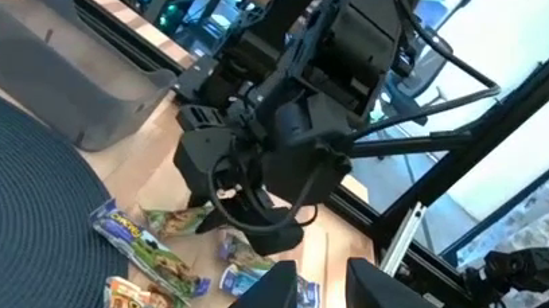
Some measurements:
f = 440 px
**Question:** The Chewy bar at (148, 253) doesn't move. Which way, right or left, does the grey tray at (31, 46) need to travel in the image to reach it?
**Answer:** Right.

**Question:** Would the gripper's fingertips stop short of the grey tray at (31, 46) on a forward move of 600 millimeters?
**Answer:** Nope.

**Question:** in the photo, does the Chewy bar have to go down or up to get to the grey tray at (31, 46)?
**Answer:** Up.

